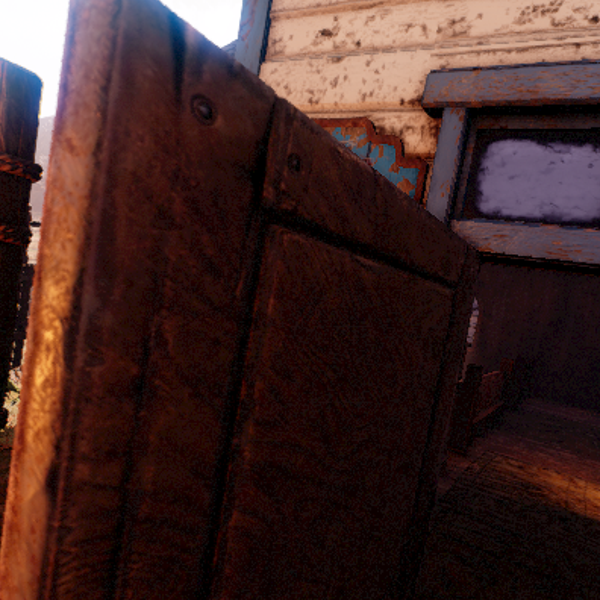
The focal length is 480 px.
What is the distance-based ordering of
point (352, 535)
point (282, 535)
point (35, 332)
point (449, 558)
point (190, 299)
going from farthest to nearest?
1. point (449, 558)
2. point (352, 535)
3. point (282, 535)
4. point (190, 299)
5. point (35, 332)

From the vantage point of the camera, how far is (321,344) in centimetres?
92

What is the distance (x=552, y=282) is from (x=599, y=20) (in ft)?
45.9

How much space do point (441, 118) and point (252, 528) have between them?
1776 millimetres

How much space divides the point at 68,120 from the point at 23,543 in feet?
1.48

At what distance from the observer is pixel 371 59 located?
7.18 ft

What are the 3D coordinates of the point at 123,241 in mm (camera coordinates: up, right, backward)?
(58, -182, -531)

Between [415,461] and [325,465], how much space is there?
69cm

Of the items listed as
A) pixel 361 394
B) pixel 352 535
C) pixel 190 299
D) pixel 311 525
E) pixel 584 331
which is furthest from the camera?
pixel 584 331

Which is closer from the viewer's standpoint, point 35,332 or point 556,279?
point 35,332

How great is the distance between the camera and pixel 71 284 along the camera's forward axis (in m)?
0.52

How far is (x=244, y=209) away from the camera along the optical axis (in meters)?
0.68

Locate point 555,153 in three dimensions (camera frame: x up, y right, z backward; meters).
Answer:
(1.53, 2.70, -5.03)

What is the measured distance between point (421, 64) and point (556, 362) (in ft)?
46.2

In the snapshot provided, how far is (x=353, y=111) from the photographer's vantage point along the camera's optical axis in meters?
2.24

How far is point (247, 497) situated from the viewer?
787 millimetres

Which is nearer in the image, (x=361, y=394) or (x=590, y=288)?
(x=361, y=394)

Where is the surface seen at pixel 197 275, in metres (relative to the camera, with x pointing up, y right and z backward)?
(0.03, -0.13, -0.63)

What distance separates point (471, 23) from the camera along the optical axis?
1.98 metres

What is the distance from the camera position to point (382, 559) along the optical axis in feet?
4.75

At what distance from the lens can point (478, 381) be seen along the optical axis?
6610 millimetres

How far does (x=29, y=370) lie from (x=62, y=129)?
255 mm

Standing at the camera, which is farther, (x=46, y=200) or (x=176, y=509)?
(x=176, y=509)
